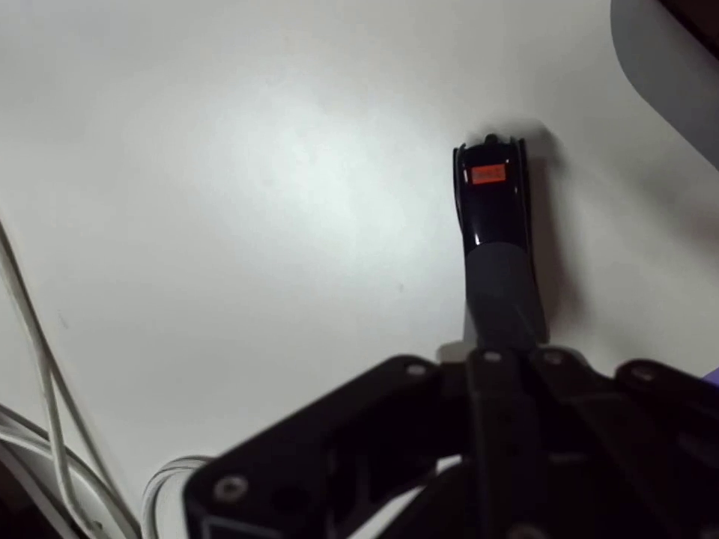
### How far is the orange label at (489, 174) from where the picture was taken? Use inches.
9.8in

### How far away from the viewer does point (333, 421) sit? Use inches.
4.0in

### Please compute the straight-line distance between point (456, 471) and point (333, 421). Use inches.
1.0in

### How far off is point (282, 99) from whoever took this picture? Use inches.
12.2in

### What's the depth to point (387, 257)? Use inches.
12.6in

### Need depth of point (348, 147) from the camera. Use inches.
12.1in

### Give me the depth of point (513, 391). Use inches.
4.2in

